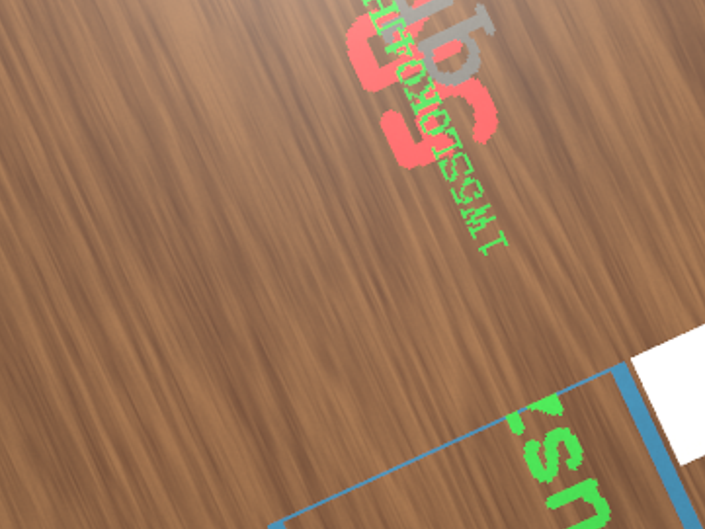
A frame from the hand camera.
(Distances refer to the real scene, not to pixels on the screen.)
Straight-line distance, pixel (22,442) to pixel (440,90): 11.8 centimetres.
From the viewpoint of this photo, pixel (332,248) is 20.1 centimetres away.
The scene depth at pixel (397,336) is 19.8 centimetres.
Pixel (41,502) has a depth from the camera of 20.7 centimetres.
